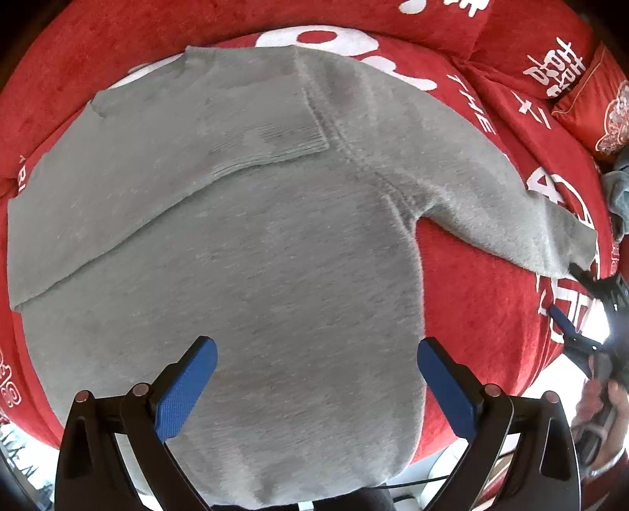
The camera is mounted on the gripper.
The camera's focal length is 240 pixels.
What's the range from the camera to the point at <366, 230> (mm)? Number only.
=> 152
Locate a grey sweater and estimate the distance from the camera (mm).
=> <244, 256>, 145 mm
